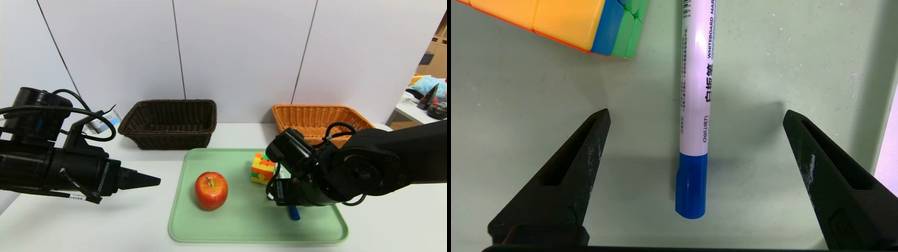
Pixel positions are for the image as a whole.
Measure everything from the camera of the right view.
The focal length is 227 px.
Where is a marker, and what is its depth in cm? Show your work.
Position in the image: (695, 105)
Edges: (680, 109), (710, 109)
Apparent span = 710 - 680 = 30 px
True span: about 1.5 cm
Distance from the camera = focal length * true span / apparent span = 227 * 1.5 / 30 = 11.3 cm
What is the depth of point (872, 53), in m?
0.122
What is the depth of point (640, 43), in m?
0.121
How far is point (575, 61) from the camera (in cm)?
12.3
